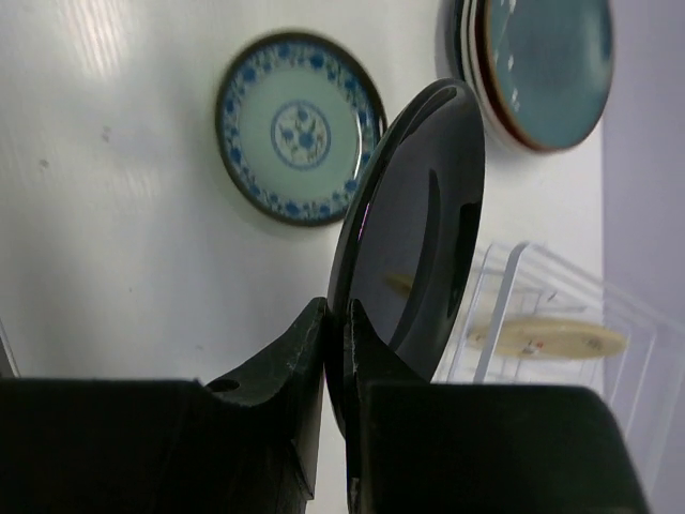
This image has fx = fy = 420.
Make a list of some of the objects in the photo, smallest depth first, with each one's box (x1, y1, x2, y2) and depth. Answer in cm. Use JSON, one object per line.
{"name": "blue floral plate", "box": [216, 33, 386, 226], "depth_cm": 33.7}
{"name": "beige plate", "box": [460, 1, 531, 155], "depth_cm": 38.3}
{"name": "beige plate", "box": [468, 317, 627, 360], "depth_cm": 39.5}
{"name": "white wire dish rack", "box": [433, 243, 685, 495], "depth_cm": 62.6}

